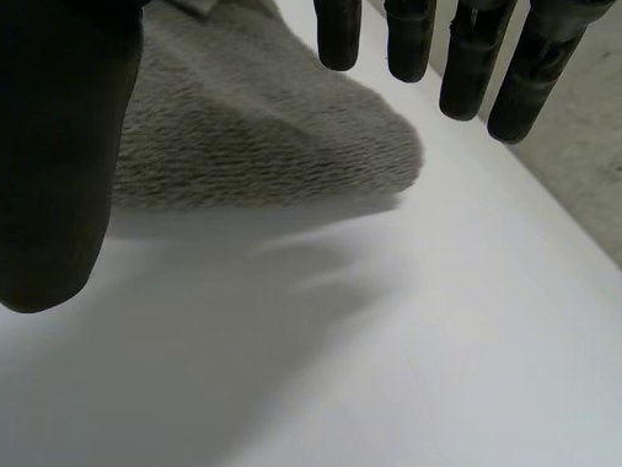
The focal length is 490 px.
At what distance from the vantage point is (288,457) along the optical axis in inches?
6.19

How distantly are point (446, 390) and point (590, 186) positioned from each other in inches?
19.43

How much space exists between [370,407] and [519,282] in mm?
209

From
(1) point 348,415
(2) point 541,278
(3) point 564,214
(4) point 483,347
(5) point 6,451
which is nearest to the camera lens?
(5) point 6,451

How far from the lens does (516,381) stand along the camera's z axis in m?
0.256

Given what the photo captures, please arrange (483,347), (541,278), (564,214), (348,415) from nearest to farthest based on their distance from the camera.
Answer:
(348,415)
(483,347)
(541,278)
(564,214)

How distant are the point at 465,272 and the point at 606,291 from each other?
0.942ft

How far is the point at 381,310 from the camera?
0.739 feet

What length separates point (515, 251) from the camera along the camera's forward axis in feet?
1.279

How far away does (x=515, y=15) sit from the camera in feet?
1.986

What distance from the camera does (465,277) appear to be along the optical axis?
0.291 metres

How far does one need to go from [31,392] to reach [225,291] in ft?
0.233

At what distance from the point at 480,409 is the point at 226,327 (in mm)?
129

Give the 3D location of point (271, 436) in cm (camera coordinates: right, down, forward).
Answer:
(-1.3, 6.7, 15.8)

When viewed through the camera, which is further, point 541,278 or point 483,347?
point 541,278

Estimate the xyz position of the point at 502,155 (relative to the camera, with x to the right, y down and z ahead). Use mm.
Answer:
(235, -96, 594)

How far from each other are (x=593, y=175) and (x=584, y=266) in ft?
0.506

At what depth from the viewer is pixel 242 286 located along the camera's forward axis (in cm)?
18.8

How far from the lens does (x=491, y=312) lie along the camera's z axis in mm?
285

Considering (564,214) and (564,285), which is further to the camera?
(564,214)

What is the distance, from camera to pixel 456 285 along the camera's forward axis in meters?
0.278

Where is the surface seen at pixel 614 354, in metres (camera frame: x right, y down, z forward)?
(0.242, 0.097, 0.379)

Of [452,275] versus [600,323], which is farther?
[600,323]
